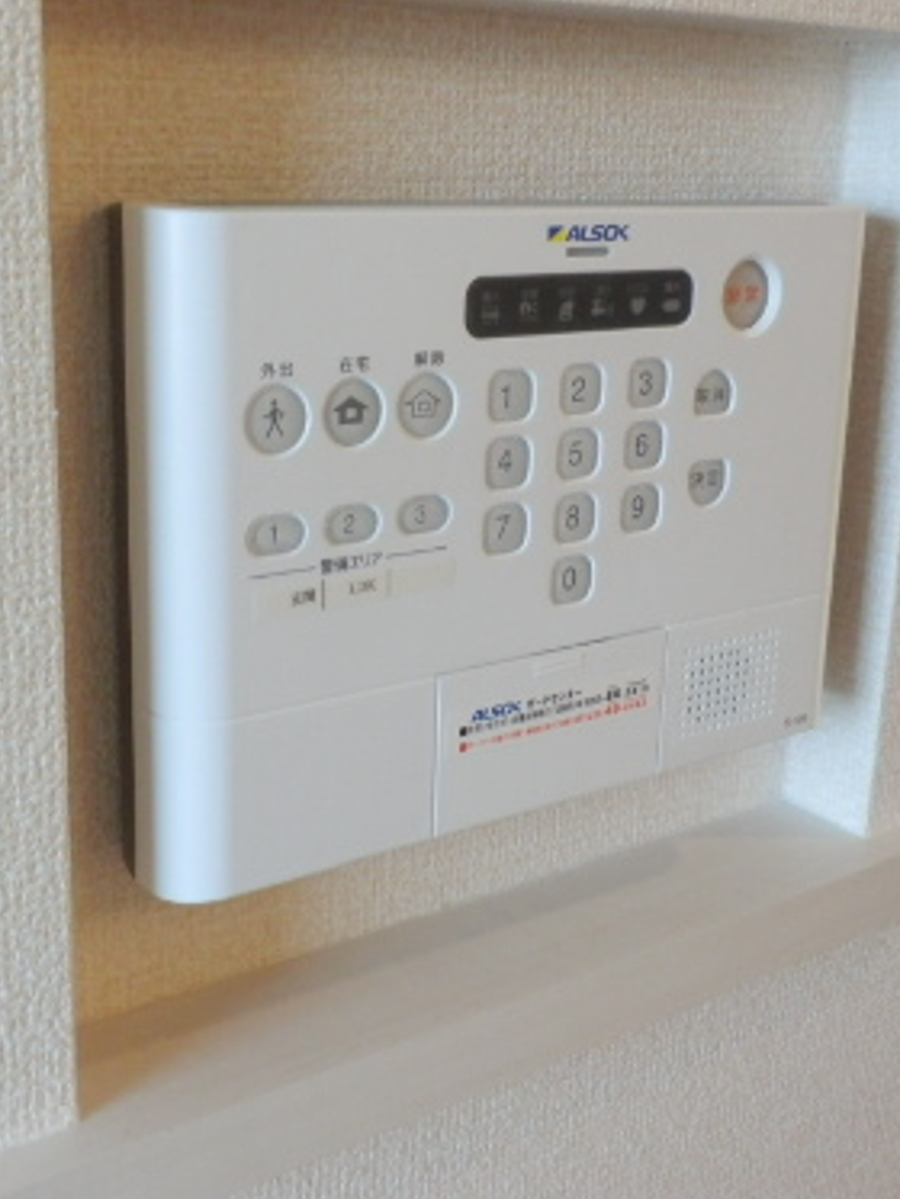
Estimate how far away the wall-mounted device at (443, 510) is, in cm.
37.9
